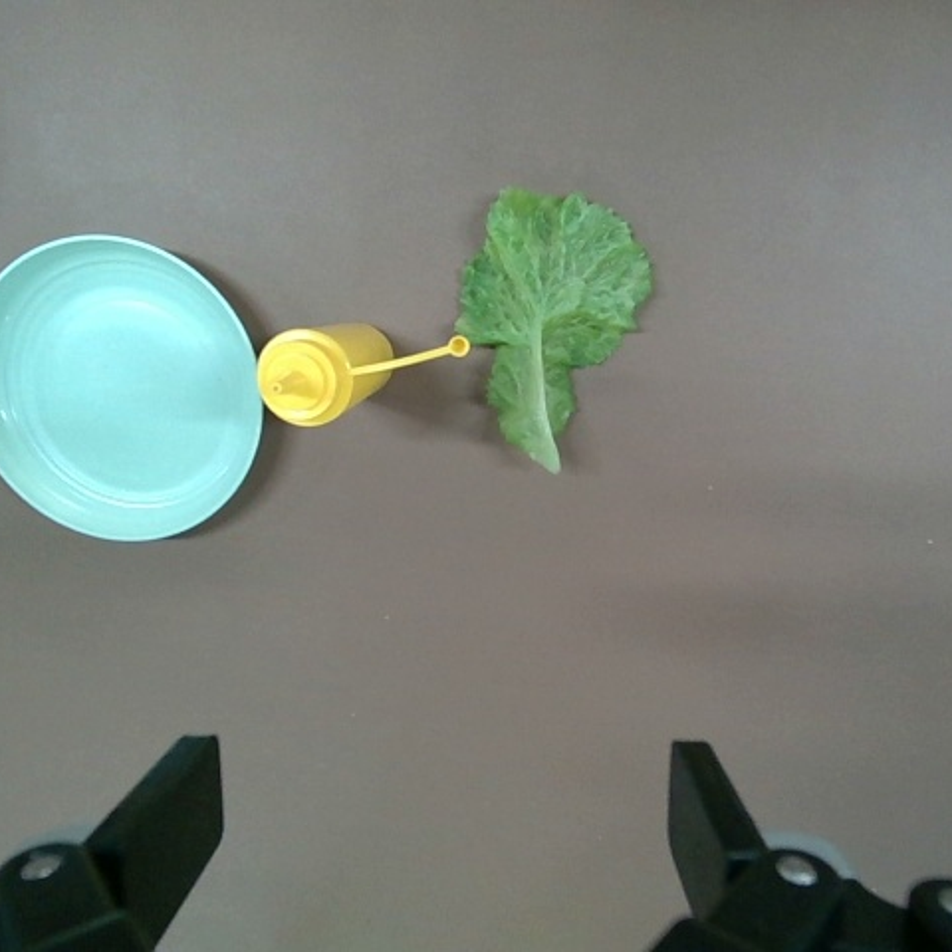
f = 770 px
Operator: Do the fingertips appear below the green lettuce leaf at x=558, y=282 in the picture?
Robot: yes
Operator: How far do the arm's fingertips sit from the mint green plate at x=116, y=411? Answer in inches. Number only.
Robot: 17.5
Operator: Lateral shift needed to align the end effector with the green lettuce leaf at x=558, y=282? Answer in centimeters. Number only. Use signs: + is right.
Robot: 4.8
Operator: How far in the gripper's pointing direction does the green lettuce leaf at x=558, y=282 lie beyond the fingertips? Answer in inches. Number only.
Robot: 13.0
